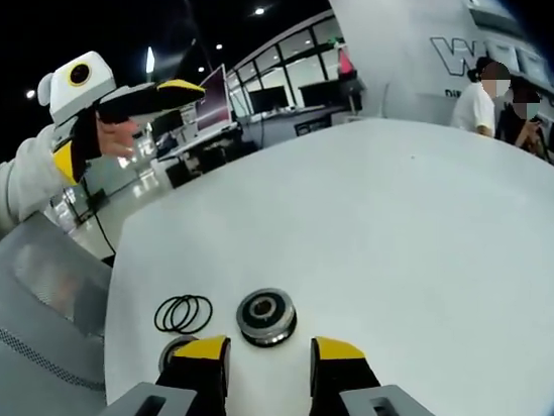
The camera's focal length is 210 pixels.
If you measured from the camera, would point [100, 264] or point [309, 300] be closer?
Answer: point [309, 300]
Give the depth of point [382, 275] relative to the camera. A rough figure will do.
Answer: around 16 cm
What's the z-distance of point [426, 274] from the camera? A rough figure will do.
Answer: around 14 cm
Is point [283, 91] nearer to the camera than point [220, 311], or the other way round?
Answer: point [220, 311]
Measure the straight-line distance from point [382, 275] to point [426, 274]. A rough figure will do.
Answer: around 4 cm
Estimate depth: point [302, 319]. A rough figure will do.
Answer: around 14 cm
